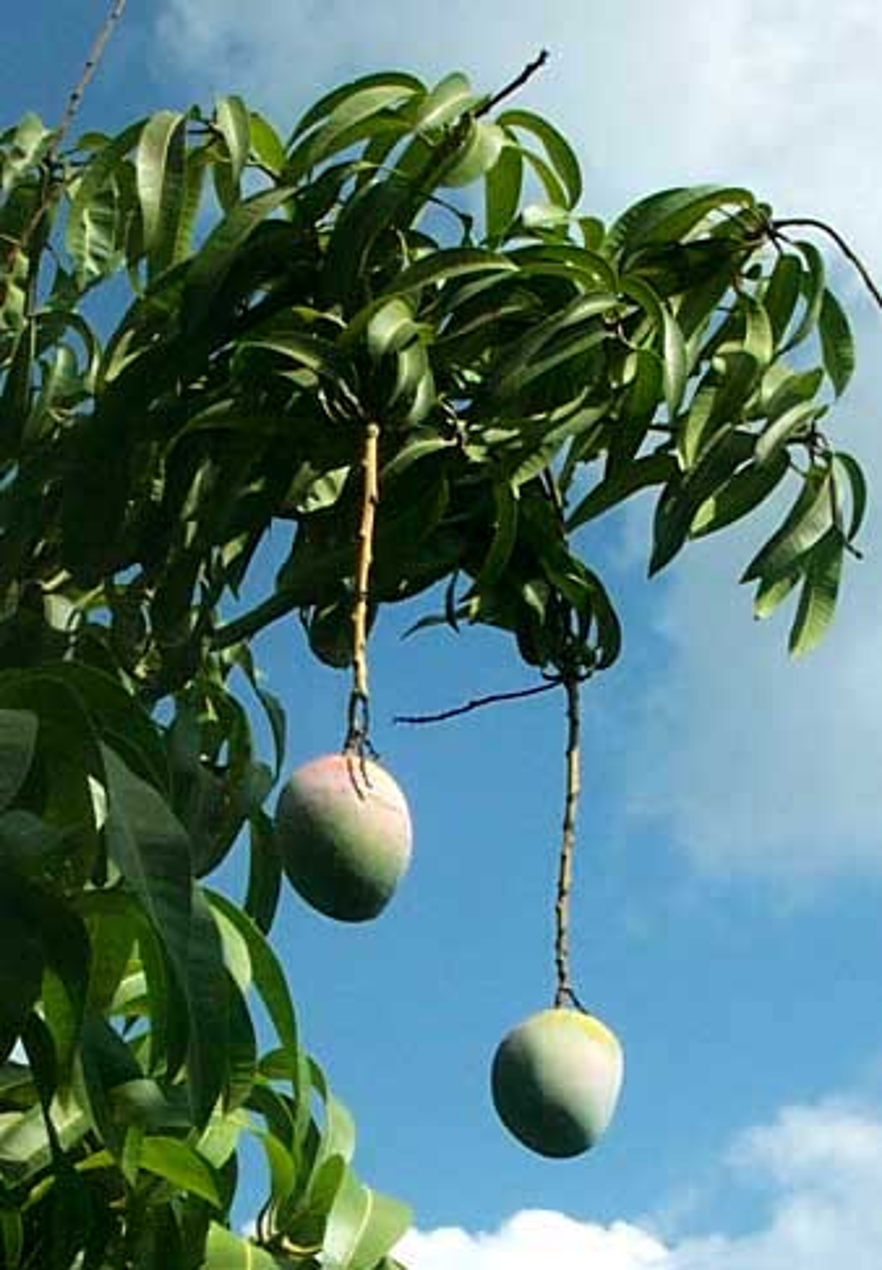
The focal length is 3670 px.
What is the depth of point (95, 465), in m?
2.566
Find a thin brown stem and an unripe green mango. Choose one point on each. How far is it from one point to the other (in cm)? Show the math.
Thin brown stem: pixel (567, 846), depth ≈ 236.0 cm
Unripe green mango: pixel (343, 835), depth ≈ 224.7 cm
Difference in the image plane ≈ 14.2 cm
Depth difference = 236.0 - 224.7 = 11.3 cm
Straight-line distance = sqrt(difference in the image plane^2 + depth difference^2) = sqrt(14.2^2 + 11.3^2) = 18.1 cm
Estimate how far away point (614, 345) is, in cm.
253.2
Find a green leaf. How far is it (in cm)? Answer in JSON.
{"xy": [264, 974], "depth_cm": 246.6}
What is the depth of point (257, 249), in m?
2.538
